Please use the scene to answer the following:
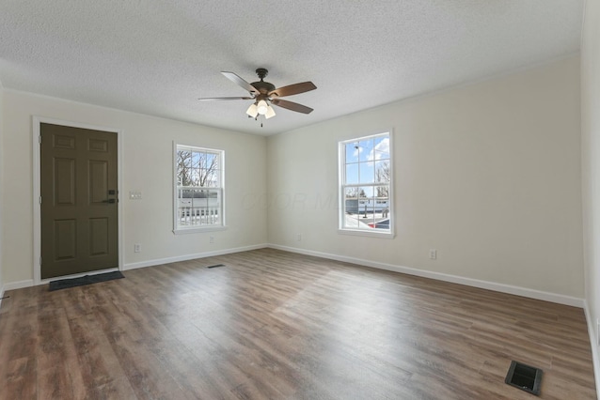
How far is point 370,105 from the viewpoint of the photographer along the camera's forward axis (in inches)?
173

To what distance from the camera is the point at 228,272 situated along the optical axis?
14.2 feet

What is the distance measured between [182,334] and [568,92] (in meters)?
4.40

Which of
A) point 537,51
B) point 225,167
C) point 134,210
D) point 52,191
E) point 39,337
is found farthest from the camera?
point 225,167

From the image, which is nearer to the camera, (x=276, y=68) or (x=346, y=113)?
(x=276, y=68)

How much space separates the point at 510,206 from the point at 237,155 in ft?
15.7

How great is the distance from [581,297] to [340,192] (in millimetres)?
3297

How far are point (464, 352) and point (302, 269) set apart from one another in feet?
8.74

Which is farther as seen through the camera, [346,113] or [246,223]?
[246,223]

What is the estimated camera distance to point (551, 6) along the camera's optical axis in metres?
2.16

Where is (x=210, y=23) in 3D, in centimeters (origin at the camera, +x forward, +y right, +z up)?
(231, -74, 145)

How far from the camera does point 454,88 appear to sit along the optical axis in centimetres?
368

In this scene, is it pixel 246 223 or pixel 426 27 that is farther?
pixel 246 223

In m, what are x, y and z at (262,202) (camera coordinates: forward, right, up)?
(6.53, -0.86, -0.05)

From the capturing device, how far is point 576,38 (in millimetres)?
2608

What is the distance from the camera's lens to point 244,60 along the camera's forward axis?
2.91 m

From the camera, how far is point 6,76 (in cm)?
323

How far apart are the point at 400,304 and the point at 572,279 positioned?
1.76m

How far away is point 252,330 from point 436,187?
9.84ft

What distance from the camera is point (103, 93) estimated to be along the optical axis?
378 cm

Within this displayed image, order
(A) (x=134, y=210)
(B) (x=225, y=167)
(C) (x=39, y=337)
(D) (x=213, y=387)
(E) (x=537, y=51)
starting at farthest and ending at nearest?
1. (B) (x=225, y=167)
2. (A) (x=134, y=210)
3. (E) (x=537, y=51)
4. (C) (x=39, y=337)
5. (D) (x=213, y=387)

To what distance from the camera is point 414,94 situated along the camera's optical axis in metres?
3.94

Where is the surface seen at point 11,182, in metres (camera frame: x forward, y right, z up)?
(3.62, -3.71, 0.22)
